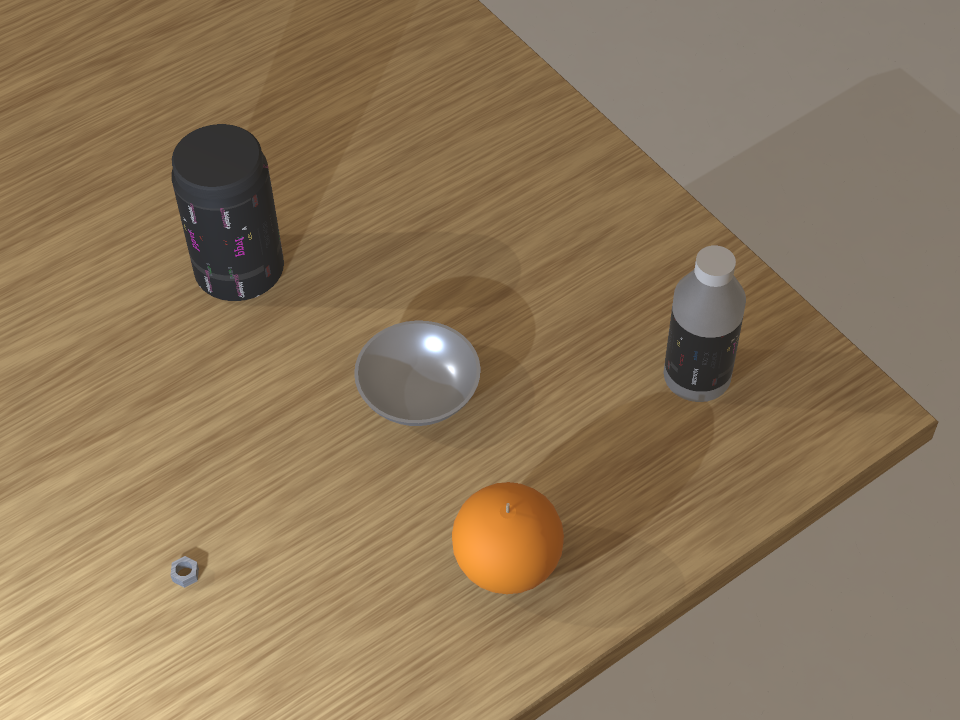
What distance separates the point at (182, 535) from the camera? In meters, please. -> 1.30 metres or so.
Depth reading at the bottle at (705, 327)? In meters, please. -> It's 1.29 metres away.
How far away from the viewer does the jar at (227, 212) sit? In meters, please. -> About 1.34 metres.
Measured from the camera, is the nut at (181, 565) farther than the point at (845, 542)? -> No
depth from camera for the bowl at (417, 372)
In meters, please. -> About 1.39 metres.
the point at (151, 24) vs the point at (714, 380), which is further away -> The point at (151, 24) is the more distant one.
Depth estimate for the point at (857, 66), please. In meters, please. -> It's 2.50 metres away.
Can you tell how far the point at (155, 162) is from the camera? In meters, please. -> 1.54 metres, roughly.
